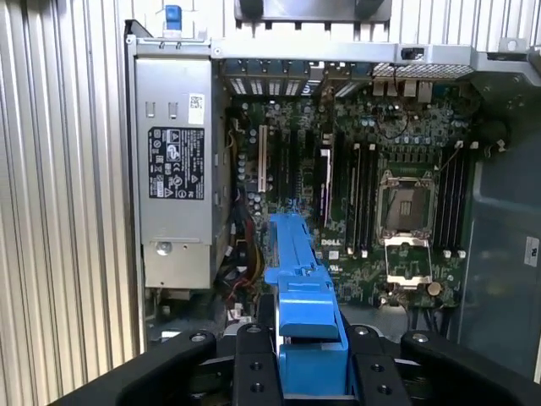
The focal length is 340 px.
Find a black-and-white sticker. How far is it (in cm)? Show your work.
Location: (175, 148)
Edges: (176, 128), (176, 198)
Size in pixels = 198 - 128 = 70 px
Real size: about 6.4 cm
Depth = focal length * real size / size in pixels = 340 * 6.4 / 70 = 31.1 cm
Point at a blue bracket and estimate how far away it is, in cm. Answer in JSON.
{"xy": [313, 361], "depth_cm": 10.8}
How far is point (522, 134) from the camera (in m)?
0.37
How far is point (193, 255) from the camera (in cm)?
32.0
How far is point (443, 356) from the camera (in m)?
0.11
